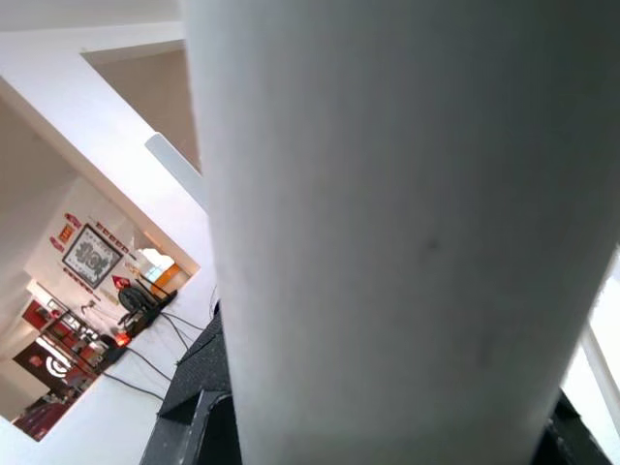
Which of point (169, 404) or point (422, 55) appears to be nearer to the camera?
point (422, 55)

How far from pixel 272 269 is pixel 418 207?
0.025 m

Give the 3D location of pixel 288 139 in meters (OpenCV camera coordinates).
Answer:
(-0.003, -0.013, 0.054)

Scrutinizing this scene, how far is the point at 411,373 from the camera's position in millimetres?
61

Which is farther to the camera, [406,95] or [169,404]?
[169,404]

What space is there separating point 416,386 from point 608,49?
0.053 metres

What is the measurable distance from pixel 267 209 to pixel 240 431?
0.044 m

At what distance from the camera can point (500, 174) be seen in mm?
51

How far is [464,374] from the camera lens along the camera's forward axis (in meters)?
0.060

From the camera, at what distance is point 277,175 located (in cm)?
5.7

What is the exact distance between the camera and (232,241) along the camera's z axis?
68mm

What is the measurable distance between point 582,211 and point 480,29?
0.029 meters

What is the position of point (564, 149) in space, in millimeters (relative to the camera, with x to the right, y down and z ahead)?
(34, -11, 51)

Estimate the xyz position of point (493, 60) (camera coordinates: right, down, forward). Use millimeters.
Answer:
(24, -22, 50)

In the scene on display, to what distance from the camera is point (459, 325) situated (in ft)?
0.186

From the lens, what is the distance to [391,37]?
51 mm

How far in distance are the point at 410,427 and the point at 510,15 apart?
64 mm

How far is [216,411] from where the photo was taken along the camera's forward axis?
0.243 ft

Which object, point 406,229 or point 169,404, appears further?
point 169,404

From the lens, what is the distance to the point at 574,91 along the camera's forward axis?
0.051 m
